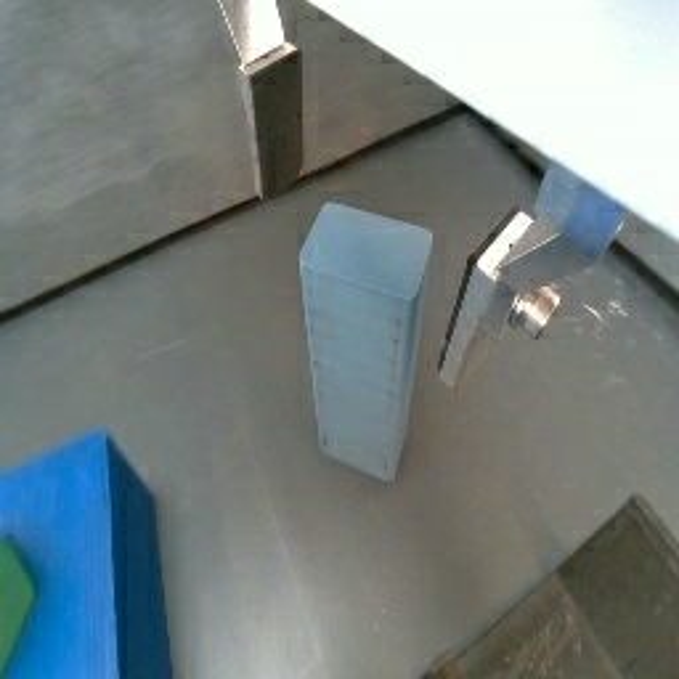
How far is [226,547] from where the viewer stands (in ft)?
0.637

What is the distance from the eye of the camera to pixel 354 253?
0.451 feet

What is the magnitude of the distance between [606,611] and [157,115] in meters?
0.321

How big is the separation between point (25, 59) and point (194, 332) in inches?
6.47

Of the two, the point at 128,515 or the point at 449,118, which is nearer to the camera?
the point at 128,515

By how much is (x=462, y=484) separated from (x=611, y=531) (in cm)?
6.1

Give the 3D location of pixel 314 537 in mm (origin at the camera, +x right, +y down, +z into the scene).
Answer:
(-8, 68, 194)

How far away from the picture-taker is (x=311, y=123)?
0.312m

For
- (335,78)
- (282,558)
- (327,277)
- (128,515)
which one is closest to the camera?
(327,277)

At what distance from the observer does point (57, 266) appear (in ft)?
0.890

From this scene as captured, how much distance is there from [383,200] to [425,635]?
21.8 cm

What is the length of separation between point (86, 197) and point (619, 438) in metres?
0.333

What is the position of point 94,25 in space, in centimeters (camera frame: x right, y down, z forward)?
(-15.2, -15.3, 26.3)

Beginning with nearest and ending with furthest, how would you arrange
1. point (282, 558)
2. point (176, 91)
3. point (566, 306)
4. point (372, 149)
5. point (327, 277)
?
1. point (327, 277)
2. point (282, 558)
3. point (566, 306)
4. point (176, 91)
5. point (372, 149)

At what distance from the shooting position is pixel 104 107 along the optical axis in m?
0.270

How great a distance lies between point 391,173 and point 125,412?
0.225 m

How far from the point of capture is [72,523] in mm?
151

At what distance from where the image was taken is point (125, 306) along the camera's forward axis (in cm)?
27.1

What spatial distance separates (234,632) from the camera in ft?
0.580

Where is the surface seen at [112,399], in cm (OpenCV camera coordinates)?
(-12.5, 2.4, 23.7)

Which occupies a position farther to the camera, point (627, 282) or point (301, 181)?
point (301, 181)

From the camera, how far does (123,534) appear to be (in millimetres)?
158

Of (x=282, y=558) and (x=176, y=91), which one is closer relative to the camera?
(x=282, y=558)
